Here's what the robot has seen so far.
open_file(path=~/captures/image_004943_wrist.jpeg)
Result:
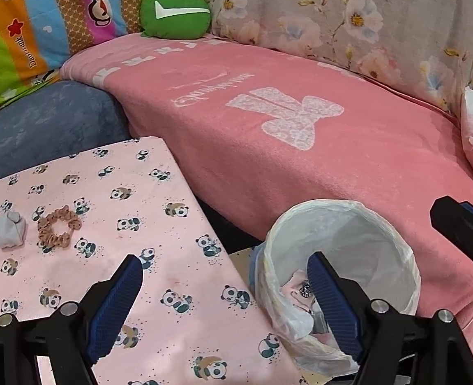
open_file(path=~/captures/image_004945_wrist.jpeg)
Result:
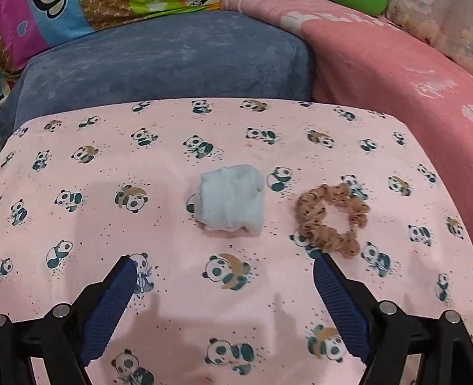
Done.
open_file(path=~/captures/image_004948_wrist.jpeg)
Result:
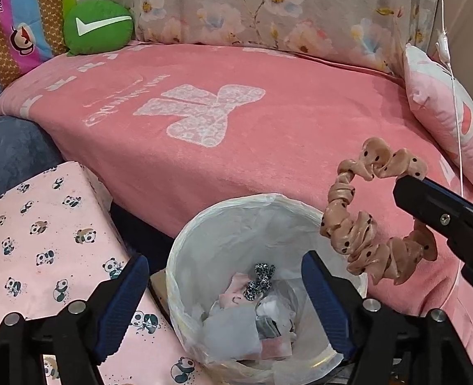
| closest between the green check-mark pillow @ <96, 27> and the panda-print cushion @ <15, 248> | the panda-print cushion |
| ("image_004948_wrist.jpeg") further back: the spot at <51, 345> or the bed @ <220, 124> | the bed @ <220, 124> |
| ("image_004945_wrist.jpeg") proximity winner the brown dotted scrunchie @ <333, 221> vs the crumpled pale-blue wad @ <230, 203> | the crumpled pale-blue wad |
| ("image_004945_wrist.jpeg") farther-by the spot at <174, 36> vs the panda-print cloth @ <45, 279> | 35.4 centimeters |
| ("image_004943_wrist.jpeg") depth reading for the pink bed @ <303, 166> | 41.2 centimeters |
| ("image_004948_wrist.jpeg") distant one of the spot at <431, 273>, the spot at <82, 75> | the spot at <82, 75> |
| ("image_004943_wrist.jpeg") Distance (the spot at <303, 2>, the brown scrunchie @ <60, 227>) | 102.1 centimeters |
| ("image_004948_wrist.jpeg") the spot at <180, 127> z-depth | 42.9 centimeters |
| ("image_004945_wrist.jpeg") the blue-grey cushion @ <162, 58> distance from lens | 42.8 centimeters |
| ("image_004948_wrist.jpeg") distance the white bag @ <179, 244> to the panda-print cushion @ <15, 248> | 27.7 centimeters |
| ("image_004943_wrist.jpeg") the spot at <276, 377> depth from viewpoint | 21.3 centimeters |
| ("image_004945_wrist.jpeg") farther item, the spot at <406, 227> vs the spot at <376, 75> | the spot at <376, 75> |
